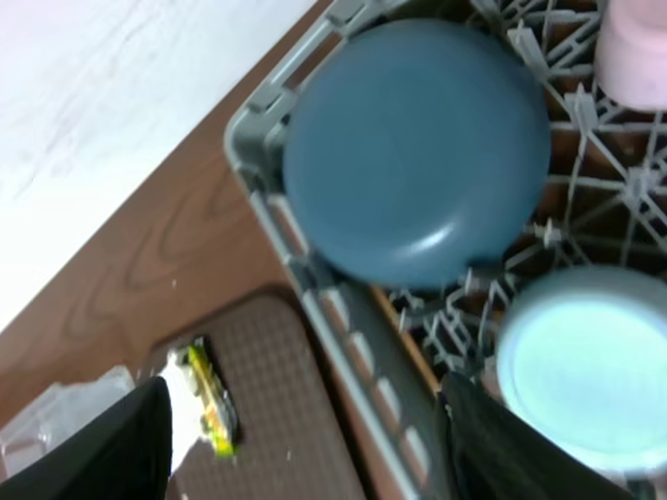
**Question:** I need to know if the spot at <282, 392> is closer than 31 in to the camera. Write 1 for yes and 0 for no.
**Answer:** 1

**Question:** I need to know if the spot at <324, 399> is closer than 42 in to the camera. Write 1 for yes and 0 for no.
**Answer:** 1

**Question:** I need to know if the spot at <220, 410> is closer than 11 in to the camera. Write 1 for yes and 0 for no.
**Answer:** 0

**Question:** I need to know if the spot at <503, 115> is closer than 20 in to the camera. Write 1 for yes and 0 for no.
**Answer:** 1

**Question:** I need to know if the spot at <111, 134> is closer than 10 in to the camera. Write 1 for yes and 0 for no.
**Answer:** 0

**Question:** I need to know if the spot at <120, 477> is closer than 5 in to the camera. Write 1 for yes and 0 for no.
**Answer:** 1

